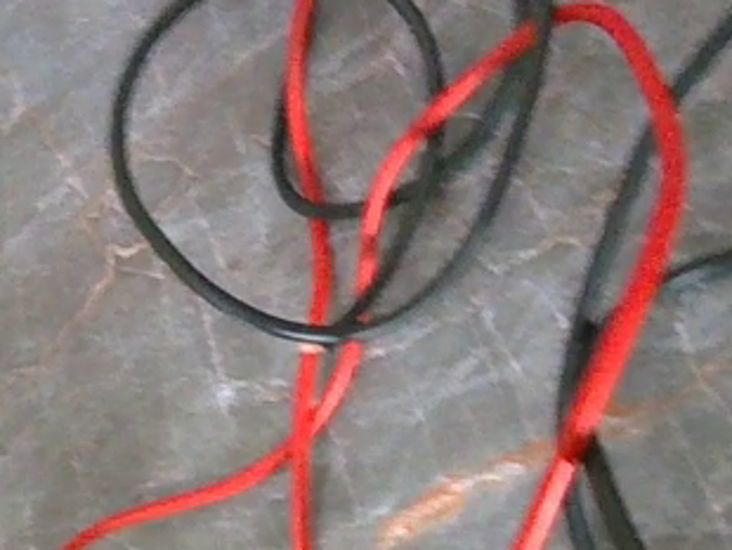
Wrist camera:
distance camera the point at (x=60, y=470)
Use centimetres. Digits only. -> 22
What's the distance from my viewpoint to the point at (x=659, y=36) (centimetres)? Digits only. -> 15
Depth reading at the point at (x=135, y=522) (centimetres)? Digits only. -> 20
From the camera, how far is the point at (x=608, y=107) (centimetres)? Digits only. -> 16
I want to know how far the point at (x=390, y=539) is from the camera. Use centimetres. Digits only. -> 16
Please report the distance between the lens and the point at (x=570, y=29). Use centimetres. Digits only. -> 16
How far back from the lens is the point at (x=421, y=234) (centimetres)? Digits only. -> 17
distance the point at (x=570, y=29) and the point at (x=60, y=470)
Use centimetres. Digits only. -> 15
